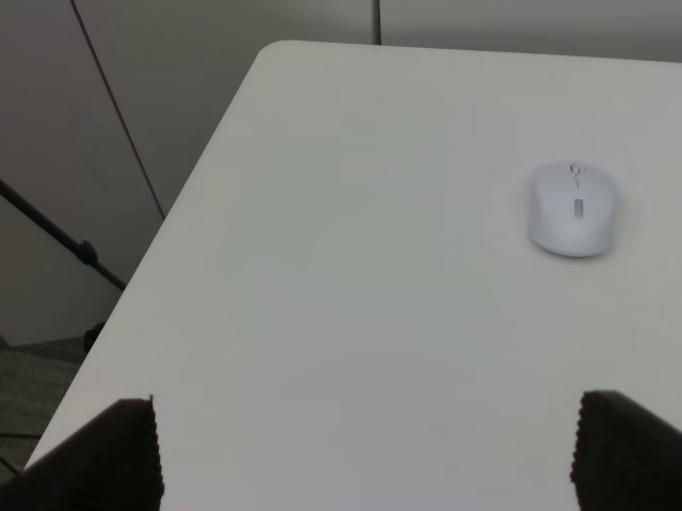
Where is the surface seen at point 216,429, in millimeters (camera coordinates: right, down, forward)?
(-73, 95, 362)

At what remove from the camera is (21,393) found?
1.110 meters

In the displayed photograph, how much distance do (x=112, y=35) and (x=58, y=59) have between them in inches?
2.87

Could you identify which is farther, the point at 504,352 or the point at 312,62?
the point at 312,62

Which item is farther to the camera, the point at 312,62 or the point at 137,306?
the point at 312,62

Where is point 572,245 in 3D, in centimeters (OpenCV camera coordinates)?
(15.0, -1.0, 43.3)

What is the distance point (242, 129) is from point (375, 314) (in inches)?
8.26

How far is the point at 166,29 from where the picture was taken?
645 millimetres

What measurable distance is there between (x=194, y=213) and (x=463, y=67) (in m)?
0.276

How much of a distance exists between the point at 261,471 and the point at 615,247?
10.86 inches

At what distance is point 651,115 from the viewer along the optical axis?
53.3 cm

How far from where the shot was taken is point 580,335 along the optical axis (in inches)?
15.67

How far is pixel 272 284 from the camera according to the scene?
426mm

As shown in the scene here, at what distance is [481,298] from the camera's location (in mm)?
417

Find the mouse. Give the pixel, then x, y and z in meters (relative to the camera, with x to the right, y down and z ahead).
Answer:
[574,208], at (0.155, -0.035, 0.442)

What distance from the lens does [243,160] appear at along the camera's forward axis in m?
0.503

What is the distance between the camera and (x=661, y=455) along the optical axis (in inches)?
3.89

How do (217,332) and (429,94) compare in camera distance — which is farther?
(429,94)
